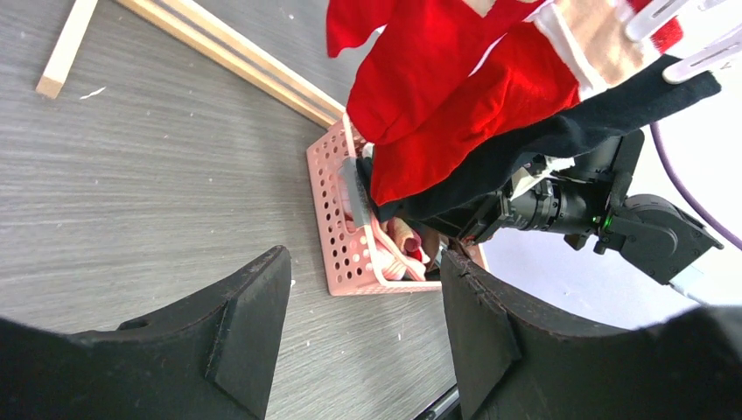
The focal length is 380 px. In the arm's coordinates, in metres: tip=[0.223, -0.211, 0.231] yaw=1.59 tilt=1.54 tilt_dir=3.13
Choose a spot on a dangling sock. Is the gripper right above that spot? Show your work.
Dangling sock: pixel (437, 38)
Going straight down, the gripper lands at: (131, 361)
Error right in the picture ≈ 0.027 m
Error up in the picture ≈ 0.165 m
Picture right, in the arm's axes = (cos(yaw), sin(yaw)) = (cos(1.59), sin(1.59)) = (-0.019, 1.000)
Picture up, in the arm's axes = (-sin(yaw), cos(yaw)) = (-1.000, -0.019)
Move = error right × picture right + error up × picture up = 0.027 × (-0.019, 1.000) + 0.165 × (-1.000, -0.019) = (-0.166, 0.024) m
Target = tip + move = (0.223, -0.211) + (-0.166, 0.024) = (0.057, -0.187) m
Length of the move = √((-0.166)² + 0.024²) = 0.168 m
Lined up (within 0.02 m)? 0.168 ≥ 0.02, so no
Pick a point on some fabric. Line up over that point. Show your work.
Fabric: pixel (645, 100)
Going straight down, the gripper lands at: (131, 361)
Error right in the picture ≈ 0.137 m
Error up in the picture ≈ 0.133 m
Picture right, in the arm's axes = (cos(yaw), sin(yaw)) = (cos(1.59), sin(1.59)) = (-0.019, 1.000)
Picture up, in the arm's axes = (-sin(yaw), cos(yaw)) = (-1.000, -0.019)
Move = error right × picture right + error up × picture up = 0.137 × (-0.019, 1.000) + 0.133 × (-1.000, -0.019) = (-0.136, 0.134) m
Target = tip + move = (0.223, -0.211) + (-0.136, 0.134) = (0.087, -0.077) m
Length of the move = √((-0.136)² + 0.134²) = 0.191 m
Lined up to begin with (within 0.02 m)? 0.191 ≥ 0.02, so no
